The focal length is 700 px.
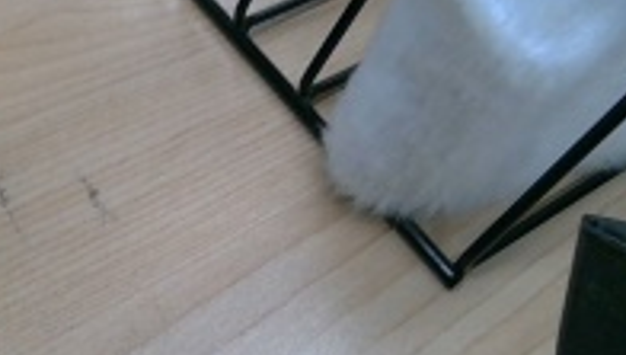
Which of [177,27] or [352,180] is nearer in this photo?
[352,180]

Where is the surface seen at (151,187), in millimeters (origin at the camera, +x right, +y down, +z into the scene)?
(-43, 2, 179)

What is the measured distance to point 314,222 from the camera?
7.15 inches

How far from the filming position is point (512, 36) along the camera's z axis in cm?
13.0

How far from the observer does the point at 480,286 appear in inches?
7.06

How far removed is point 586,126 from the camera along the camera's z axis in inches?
6.08

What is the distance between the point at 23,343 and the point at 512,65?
117mm

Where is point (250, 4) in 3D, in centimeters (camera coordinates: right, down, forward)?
(-2.0, -5.4, 22.1)

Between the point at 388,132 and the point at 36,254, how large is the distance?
89 millimetres

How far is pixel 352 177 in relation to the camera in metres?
0.174

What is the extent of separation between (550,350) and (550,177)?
0.041 m

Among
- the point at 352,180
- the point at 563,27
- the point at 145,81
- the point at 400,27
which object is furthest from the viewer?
the point at 145,81

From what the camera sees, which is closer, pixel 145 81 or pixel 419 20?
pixel 419 20

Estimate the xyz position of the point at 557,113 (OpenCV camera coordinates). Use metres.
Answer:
(0.044, -0.012, 0.142)

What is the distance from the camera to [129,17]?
21.1 cm

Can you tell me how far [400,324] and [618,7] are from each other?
81 millimetres

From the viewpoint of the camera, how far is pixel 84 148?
0.182 meters

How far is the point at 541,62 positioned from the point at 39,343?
0.389ft

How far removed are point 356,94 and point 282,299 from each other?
5.1 cm

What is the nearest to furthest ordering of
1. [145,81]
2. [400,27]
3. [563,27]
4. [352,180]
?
1. [563,27]
2. [400,27]
3. [352,180]
4. [145,81]

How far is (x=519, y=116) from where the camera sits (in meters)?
0.139

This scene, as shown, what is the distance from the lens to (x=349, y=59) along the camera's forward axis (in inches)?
8.40

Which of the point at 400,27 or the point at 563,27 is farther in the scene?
the point at 400,27
